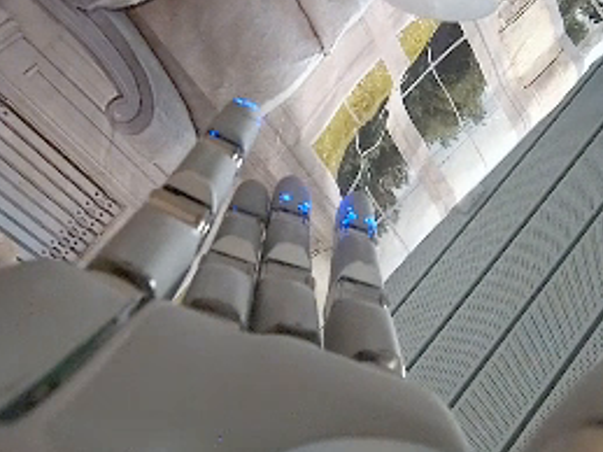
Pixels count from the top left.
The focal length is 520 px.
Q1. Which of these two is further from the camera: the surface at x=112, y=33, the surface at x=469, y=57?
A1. The surface at x=469, y=57.

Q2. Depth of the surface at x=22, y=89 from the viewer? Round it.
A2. 0.56 m.

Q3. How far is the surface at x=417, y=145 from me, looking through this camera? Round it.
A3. 0.82 m.

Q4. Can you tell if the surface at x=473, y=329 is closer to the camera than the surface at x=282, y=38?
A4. Nope.

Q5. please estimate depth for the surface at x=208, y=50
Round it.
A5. 0.56 m.

